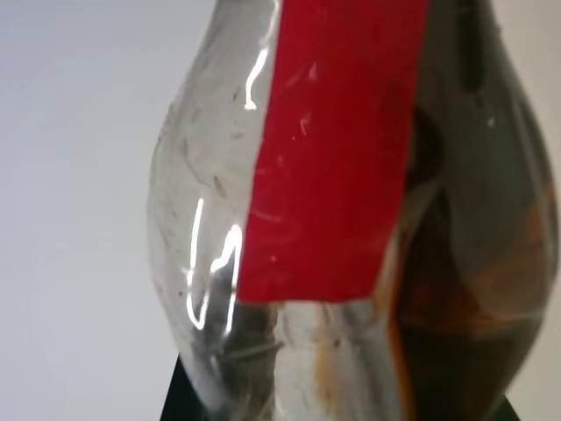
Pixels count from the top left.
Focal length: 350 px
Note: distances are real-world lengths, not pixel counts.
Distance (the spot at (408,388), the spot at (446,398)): 10mm
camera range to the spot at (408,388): 60mm
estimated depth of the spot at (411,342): 71mm
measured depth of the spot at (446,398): 63mm
